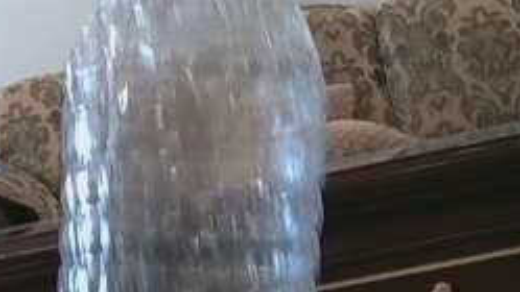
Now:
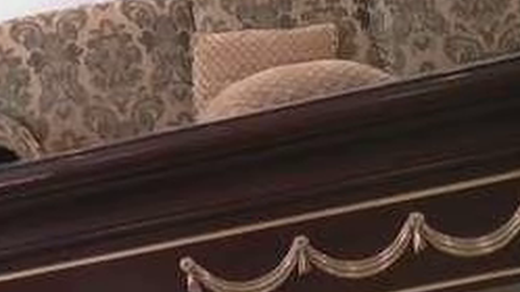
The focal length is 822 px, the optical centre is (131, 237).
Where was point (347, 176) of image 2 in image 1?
[372, 245]
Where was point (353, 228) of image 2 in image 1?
out of view
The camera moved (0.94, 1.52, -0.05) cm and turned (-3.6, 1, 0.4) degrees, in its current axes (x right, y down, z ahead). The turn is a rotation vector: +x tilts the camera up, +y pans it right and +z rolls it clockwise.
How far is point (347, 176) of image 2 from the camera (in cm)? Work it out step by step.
Match in image 1: (372, 245)
Lens distortion: small
Without the rotation = (372, 245) rotated by (3.6, -1, -0.4) degrees = (357, 192)
Parallax in y = 192 − 176 = 16 px
Pixels from centre = 192 − 237 = -45 px
Depth = (focal length × move down − pixels from centre × move ahead) / parallax = (822 × 1.52 − (-45) × (-0.05)) / 16 = (1249.44 − 2.25) / 16 = 1247.19 / 16 = 77.9 cm
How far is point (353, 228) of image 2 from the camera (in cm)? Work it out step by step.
Match in image 1: out of view, so can't triangulate
Estimated depth ≈ 79.0 cm
